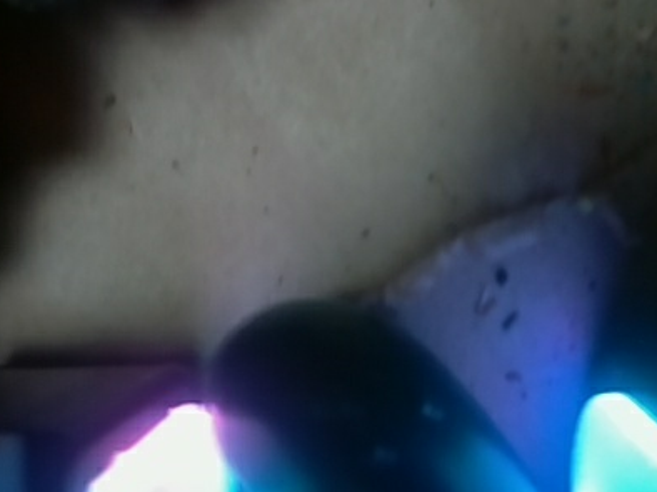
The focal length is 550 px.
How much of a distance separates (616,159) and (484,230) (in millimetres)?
15

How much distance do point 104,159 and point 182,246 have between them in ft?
0.04

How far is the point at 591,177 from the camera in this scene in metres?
0.05

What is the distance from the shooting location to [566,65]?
5.1 centimetres

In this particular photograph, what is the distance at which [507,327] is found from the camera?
5.7 cm

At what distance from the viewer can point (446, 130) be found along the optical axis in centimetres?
5.4

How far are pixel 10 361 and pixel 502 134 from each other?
61 mm

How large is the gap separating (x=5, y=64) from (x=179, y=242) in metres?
0.03

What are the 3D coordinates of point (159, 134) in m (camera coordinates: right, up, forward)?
(-0.018, 0.012, 0.058)

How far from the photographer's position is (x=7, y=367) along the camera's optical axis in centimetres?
6.5

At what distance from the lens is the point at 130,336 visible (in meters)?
0.06

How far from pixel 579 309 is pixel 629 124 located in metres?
0.02

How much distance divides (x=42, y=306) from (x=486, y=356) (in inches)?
1.94

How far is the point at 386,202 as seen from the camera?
0.184ft

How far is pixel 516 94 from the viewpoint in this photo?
0.05 metres

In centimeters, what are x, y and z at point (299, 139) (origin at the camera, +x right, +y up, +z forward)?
(-0.3, 1.1, 5.6)

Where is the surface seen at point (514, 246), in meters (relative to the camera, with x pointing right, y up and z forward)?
(0.019, 0.000, 0.055)

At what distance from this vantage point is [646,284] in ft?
0.18
